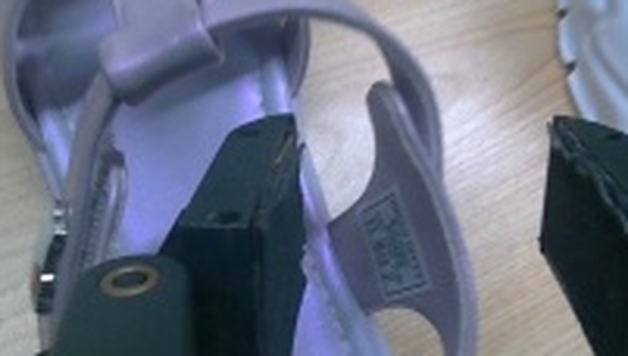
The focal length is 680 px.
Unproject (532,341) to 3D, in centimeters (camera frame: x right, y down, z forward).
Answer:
(5.2, 3.9, 15.5)

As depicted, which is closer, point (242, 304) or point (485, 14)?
point (242, 304)

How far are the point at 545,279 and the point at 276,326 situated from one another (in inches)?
3.85

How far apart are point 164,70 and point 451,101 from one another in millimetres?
102

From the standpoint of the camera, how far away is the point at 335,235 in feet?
0.473

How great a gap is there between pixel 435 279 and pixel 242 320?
0.048 meters

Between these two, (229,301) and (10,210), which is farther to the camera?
(10,210)

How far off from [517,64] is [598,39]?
0.075 ft

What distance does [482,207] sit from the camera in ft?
0.547

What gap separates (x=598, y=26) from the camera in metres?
0.170

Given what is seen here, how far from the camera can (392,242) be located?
127mm

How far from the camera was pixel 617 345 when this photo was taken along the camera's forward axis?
0.266 feet

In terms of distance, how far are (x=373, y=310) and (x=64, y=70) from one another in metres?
0.082

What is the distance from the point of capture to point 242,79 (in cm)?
16.5

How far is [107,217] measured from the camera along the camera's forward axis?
98 millimetres

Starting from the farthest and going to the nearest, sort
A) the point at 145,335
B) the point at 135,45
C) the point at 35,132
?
the point at 35,132 → the point at 135,45 → the point at 145,335

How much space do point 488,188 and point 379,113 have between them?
67 millimetres

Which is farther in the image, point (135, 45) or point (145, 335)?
point (135, 45)

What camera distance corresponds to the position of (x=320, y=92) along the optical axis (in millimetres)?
175

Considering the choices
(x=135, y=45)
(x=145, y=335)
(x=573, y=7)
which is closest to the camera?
(x=145, y=335)

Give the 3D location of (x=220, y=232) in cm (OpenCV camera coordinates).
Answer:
(-1.0, 0.6, 7.7)

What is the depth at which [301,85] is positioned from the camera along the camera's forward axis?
176 millimetres

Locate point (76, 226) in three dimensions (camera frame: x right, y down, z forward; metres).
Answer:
(-0.031, 0.006, 0.092)
